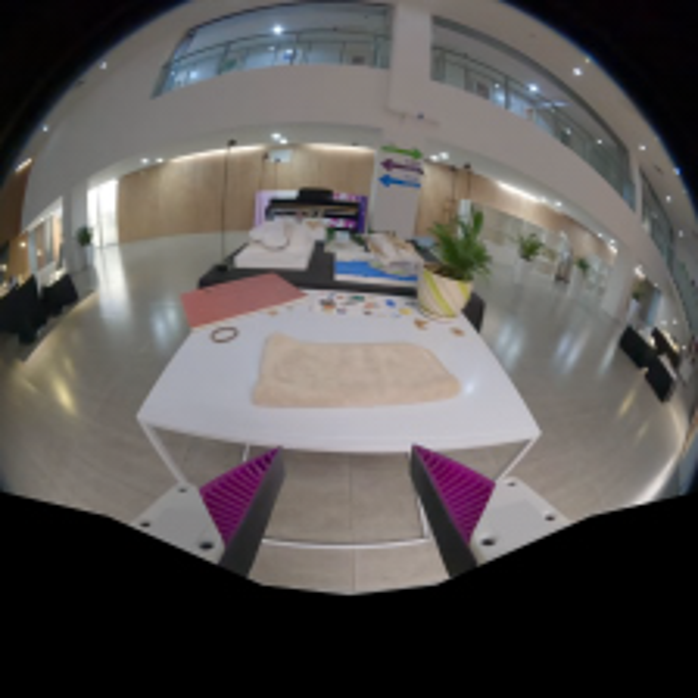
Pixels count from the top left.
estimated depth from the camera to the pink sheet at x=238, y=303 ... 75.7 cm
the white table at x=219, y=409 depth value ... 43.6 cm
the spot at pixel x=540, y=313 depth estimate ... 339.1 cm
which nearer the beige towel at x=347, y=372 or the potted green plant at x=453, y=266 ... The beige towel
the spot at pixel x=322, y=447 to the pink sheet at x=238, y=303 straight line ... 53.1 cm
